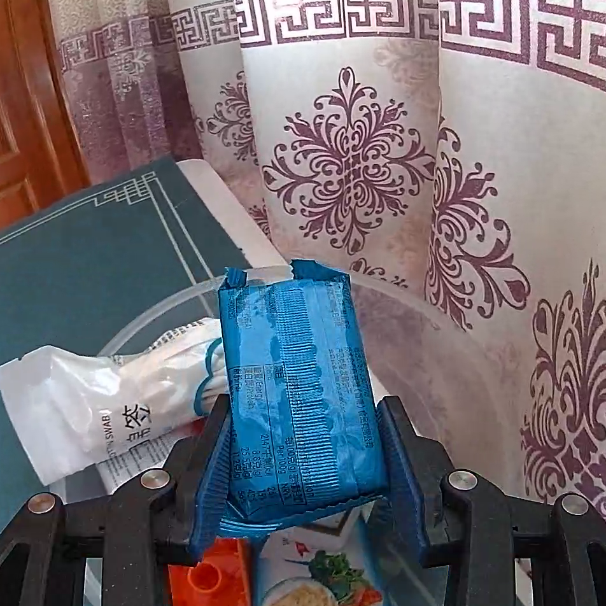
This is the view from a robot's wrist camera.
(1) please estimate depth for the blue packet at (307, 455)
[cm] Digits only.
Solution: 10.1
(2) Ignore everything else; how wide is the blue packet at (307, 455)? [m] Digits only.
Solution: 0.040
